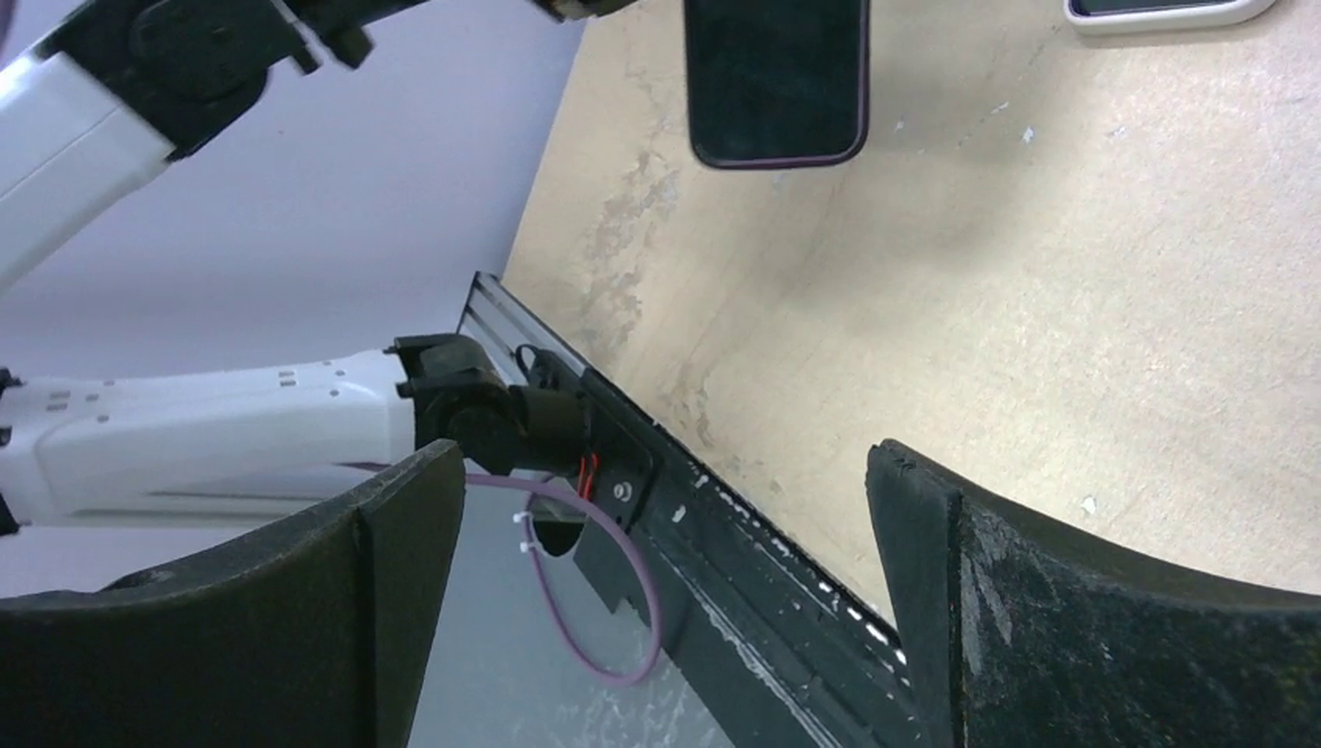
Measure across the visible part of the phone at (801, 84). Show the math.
Real span ≈ 7.3 cm
Opposite edges: (687, 84), (868, 84)
Span in the image = 868 - 687 = 181 px
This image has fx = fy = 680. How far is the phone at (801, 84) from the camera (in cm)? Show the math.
Distance from the camera = focal length * real span / span in the image = 680 * 7.3 / 181 = 27.4 cm
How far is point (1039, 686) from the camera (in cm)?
8.0
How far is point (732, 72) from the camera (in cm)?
27.5
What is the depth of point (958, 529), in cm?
10.2
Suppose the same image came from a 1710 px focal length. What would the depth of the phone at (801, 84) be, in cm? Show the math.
Distance from the camera = focal length * real span / span in the image = 1710 * 7.3 / 181 = 69.0 cm
